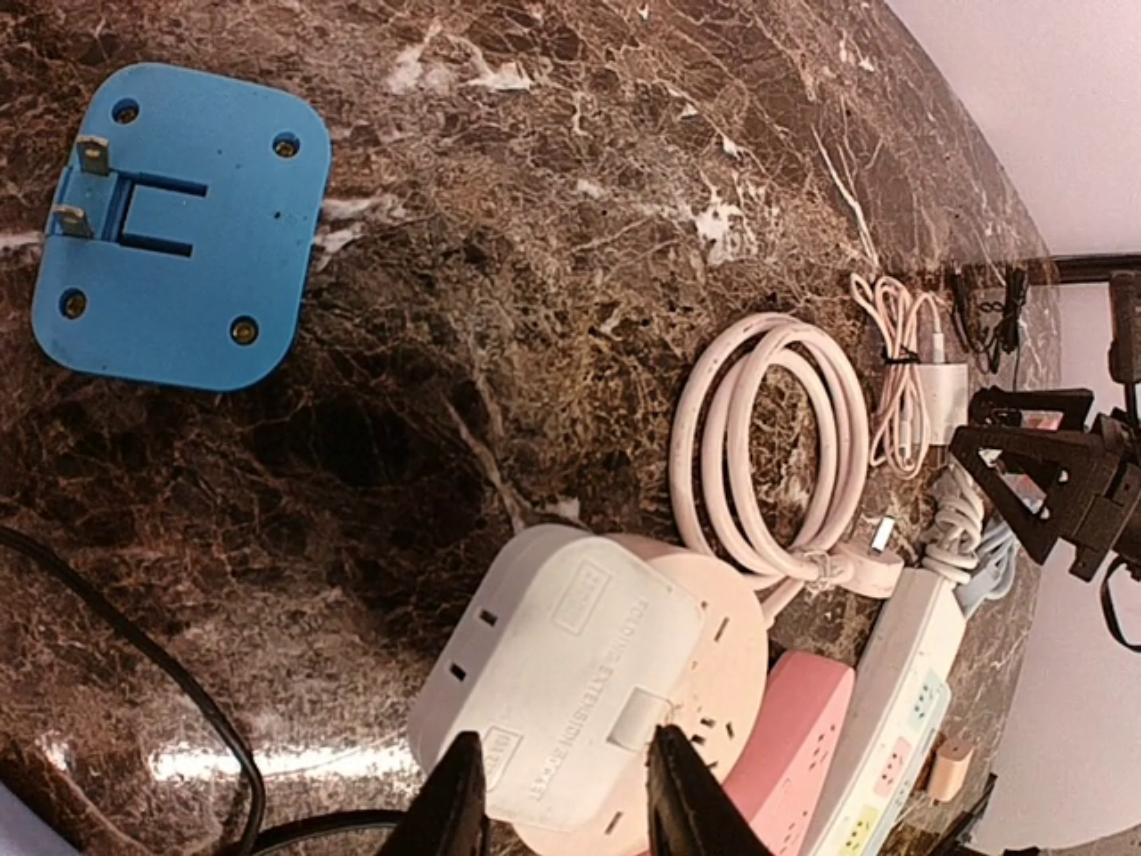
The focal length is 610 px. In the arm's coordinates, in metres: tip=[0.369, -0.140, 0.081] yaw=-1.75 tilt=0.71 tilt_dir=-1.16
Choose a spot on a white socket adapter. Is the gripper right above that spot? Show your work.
White socket adapter: at (564, 660)
Where the gripper would land: (504, 707)
Gap right in the picture ≈ 0.014 m
Gap up in the picture ≈ 0.007 m
Picture right, in the arm's axes = (cos(yaw), sin(yaw)) = (cos(-1.75), sin(-1.75)) = (-0.178, -0.984)
Picture up, in the arm's axes = (-sin(yaw), cos(yaw)) = (0.984, -0.178)
Move = gap right × picture right + gap up × picture up = 0.014 × (-0.178, -0.984) + 0.007 × (0.984, -0.178) = (0.004, -0.015) m
New position = tip + move = (0.369, -0.140) + (0.004, -0.015) = (0.373, -0.155) m
Distance to move = √(0.004² + (-0.015)²) = 0.016 m
Lined up (within 0.02 m)? 0.016 < 0.02, so yes
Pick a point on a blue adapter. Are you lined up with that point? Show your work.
Blue adapter: at (197, 173)
Where the gripper would land: (504, 707)
Gap right in the picture ≈ -0.052 m
Gap up in the picture ≈ 0.105 m
Picture right, in the arm's axes = (cos(yaw), sin(yaw)) = (cos(-1.75), sin(-1.75)) = (-0.178, -0.984)
Picture up, in the arm's axes = (-sin(yaw), cos(yaw)) = (0.984, -0.178)
Move = gap right × picture right + gap up × picture up = -0.052 × (-0.178, -0.984) + 0.105 × (0.984, -0.178) = (0.113, 0.032) m
New position = tip + move = (0.369, -0.140) + (0.113, 0.032) = (0.482, -0.108) m
Distance to move = √(0.113² + 0.032²) = 0.117 m
Lined up (within 0.02 m)? 0.117 ≥ 0.02, so no
